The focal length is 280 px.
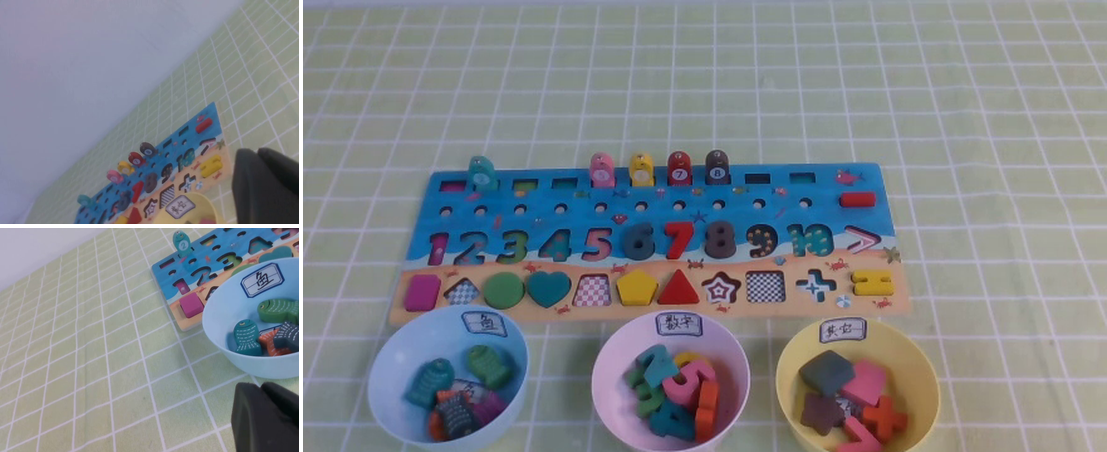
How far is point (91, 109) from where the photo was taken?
0.765 metres

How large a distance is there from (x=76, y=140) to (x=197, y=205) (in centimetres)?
54.7

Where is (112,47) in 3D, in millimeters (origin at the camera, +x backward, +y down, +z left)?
(-674, -162, 78)

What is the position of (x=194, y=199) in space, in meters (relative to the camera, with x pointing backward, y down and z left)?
(-0.336, 0.100, -0.058)

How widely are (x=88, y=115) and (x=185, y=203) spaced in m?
0.488

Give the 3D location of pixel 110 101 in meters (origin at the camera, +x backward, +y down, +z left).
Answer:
(-0.750, -0.038, 0.095)

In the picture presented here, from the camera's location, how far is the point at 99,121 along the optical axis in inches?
30.82

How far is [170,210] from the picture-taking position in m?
0.350

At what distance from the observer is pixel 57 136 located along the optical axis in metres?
0.808

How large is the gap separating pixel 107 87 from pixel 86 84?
0.053 metres

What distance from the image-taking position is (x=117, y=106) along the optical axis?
29.90 inches

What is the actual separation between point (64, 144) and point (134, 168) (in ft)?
1.105

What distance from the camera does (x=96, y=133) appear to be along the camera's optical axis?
2.641 feet

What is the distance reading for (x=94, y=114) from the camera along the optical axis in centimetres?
77.2

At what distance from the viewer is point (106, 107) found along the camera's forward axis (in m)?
0.760

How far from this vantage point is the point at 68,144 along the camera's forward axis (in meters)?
0.824
